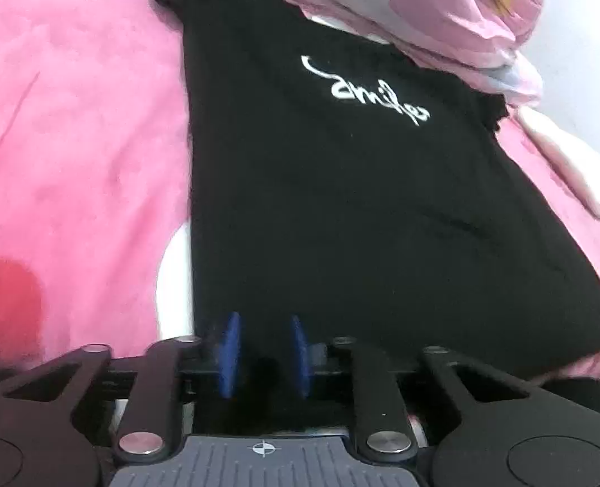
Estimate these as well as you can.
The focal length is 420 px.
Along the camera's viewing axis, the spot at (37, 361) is 12.8 centimetres out.
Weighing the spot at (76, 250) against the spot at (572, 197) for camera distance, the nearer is the spot at (76, 250).
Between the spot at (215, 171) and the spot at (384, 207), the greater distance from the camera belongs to the spot at (384, 207).
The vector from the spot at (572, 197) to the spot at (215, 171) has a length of 65.5 centimetres.
